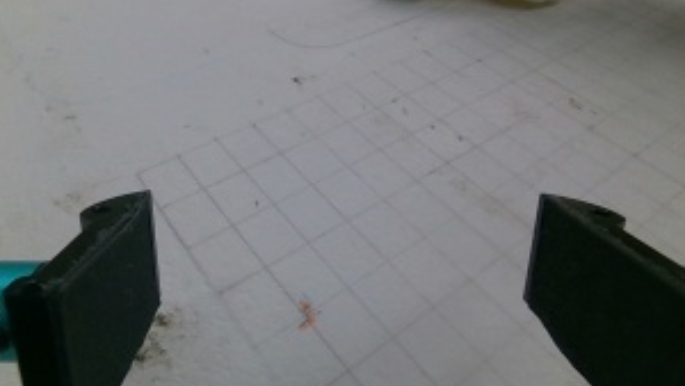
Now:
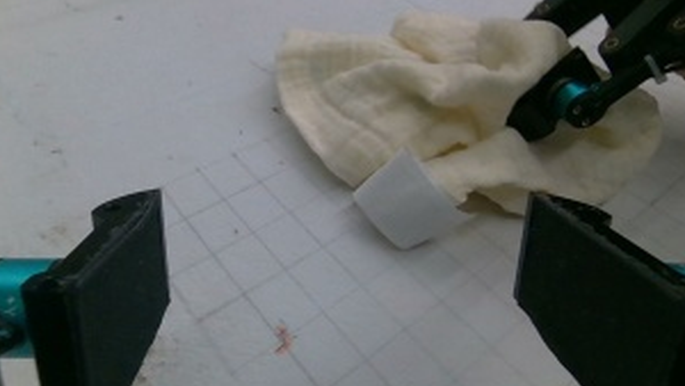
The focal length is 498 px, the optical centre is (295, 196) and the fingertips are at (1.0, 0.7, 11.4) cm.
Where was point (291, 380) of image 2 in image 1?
[315, 356]
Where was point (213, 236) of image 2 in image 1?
[233, 207]
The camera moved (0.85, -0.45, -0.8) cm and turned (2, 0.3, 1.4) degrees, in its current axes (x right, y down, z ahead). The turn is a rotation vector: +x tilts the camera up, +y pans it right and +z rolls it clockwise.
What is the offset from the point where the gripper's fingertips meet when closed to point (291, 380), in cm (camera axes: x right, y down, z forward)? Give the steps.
In image 1: (315, 356)
Lens distortion: small
With the camera's turn undone = (315, 356) rotated by (-2, -0.3, -1.4) degrees = (317, 375)
Parallax in x = 317 - 291 = 26 px
Pixels from centre = 317 - 295 = 22 px
Depth = (focal length · move right - pixels from centre · move ahead) / parallax = (498 · 0.85 - 22 · (-0.8)) / 26 = (423.3 - (-17.6)) / 26 = 440.9 / 26 = 17.0 cm
Right of the camera = (x - centre x) · depth / focal length = (291 - 295) · 17.0 / 498 = -0.1 cm
Down from the camera = (y - centre y) · depth / focal length = (380 - 196) · 17.0 / 498 = 6.3 cm
From the fingertips = (right, down, depth) - fingertips = (-0.1, 6.3, 17.0) - (1.0, 0.7, 11.4) = (-1.1, 5.6, 5.6) cm
Is that point where the fingertips would close? no
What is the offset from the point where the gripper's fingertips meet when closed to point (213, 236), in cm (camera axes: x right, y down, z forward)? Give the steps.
In image 1: (233, 207)
Lens distortion: small
With the camera's turn undone = (233, 207) rotated by (-2, -0.3, -1.4) degrees = (231, 226)
Parallax in x = 231 - 213 = 18 px
Pixels from centre = 231 - 295 = -64 px
Depth = (focal length · move right - pixels from centre · move ahead) / parallax = (498 · 0.85 - (-64) · (-0.8)) / 18 = (423.3 - 51.2) / 18 = 372.1 / 18 = 20.7 cm
Right of the camera = (x - centre x) · depth / focal length = (213 - 295) · 20.7 / 498 = -3.4 cm
Down from the camera = (y - centre y) · depth / focal length = (236 - 196) · 20.7 / 498 = 1.7 cm
From the fingertips = (right, down, depth) - fingertips = (-3.4, 1.7, 20.7) - (1.0, 0.7, 11.4) = (-4.4, 1.0, 9.3) cm
Is that point where the fingertips would close? no
